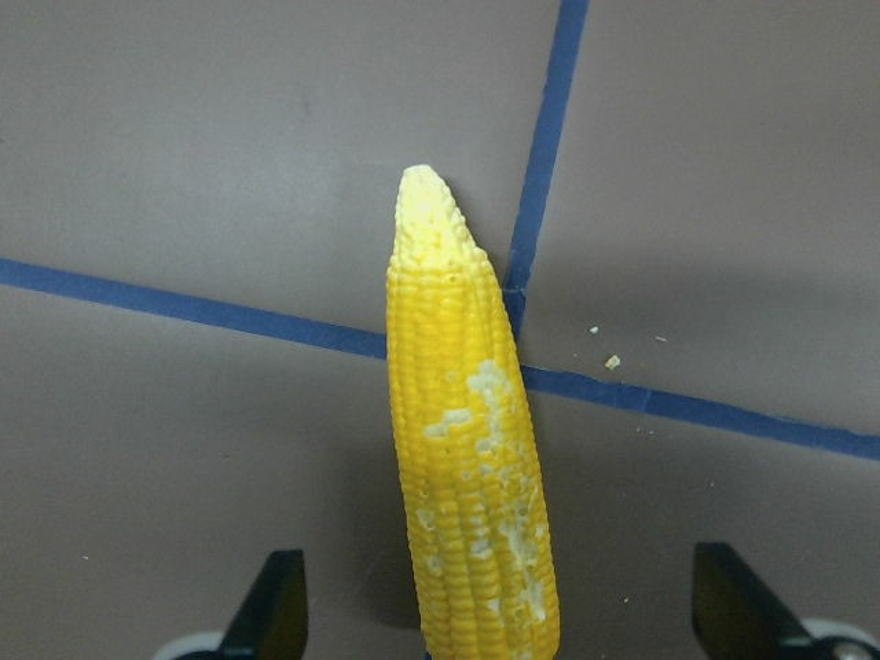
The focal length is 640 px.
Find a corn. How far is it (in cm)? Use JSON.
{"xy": [477, 532], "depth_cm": 20.6}
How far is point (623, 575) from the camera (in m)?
0.257
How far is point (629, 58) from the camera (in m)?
0.234
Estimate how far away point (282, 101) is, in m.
0.239
